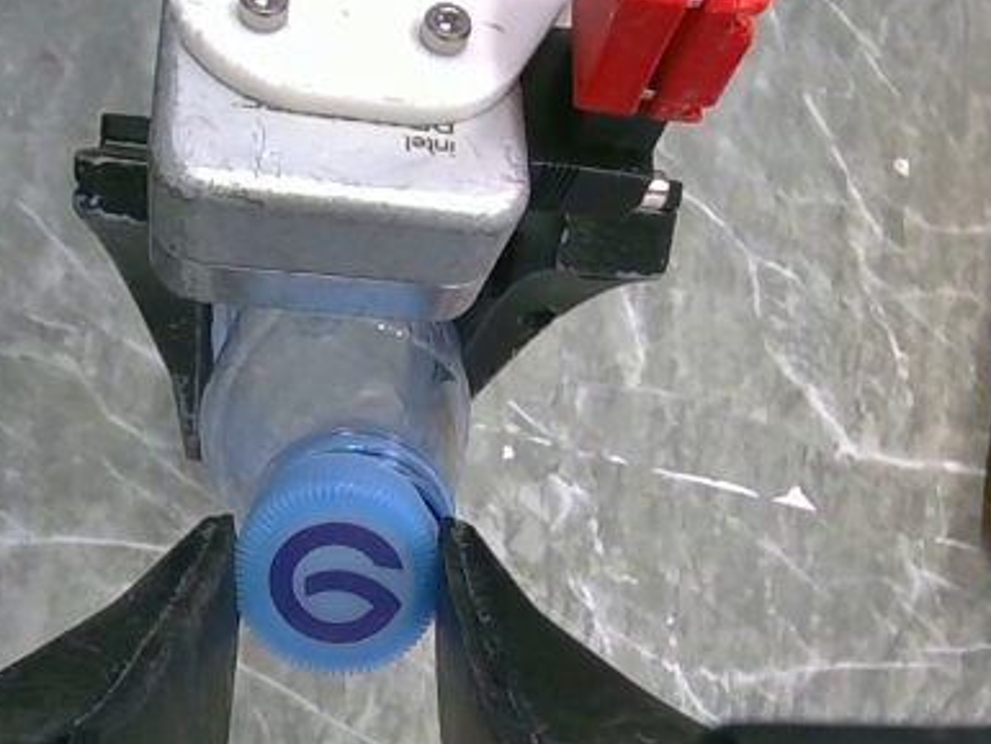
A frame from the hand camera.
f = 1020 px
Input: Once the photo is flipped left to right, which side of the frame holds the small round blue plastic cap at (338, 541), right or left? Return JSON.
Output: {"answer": "right"}
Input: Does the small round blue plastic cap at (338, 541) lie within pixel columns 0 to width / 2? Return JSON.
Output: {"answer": "yes"}
